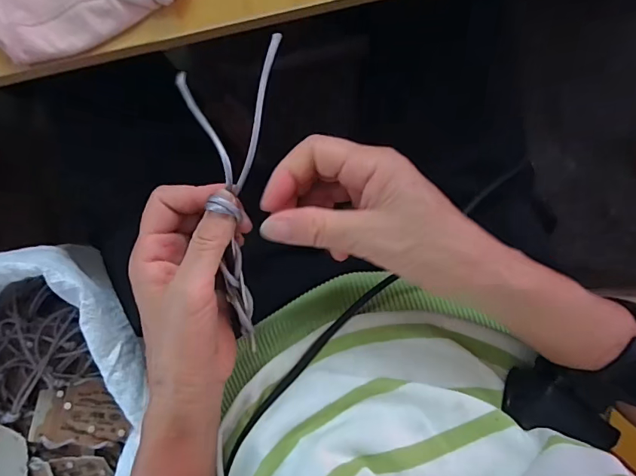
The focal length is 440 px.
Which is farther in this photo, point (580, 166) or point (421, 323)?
point (580, 166)

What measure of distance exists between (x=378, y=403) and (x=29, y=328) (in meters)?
0.40

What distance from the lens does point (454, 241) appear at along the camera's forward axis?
0.22 m

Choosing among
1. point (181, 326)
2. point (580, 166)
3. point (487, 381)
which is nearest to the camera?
point (181, 326)

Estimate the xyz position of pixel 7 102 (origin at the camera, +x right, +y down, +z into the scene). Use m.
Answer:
(-0.427, -0.186, 0.602)

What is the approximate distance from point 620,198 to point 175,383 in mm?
822

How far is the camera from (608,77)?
30.11 inches

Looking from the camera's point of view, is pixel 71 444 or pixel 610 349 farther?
pixel 71 444

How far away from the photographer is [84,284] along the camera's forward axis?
0.37 m

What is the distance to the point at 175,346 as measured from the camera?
241 mm

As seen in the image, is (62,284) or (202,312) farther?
(62,284)

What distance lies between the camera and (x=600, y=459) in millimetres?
205

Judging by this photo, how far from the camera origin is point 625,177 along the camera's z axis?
0.79 metres

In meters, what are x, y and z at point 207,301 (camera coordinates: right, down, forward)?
(-0.061, 0.035, 0.244)

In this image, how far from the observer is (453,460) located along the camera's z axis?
24.3cm

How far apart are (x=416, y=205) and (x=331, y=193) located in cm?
6.4

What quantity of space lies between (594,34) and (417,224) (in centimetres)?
74.6

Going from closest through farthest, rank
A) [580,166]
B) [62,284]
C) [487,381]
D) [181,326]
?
1. [181,326]
2. [487,381]
3. [62,284]
4. [580,166]

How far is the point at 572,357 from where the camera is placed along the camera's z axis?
0.25 metres

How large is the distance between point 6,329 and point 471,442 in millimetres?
479

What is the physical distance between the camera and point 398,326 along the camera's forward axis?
0.29 m

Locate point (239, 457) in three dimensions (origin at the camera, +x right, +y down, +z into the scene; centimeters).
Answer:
(-5.3, 14.7, 29.3)

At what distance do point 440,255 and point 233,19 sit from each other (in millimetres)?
211
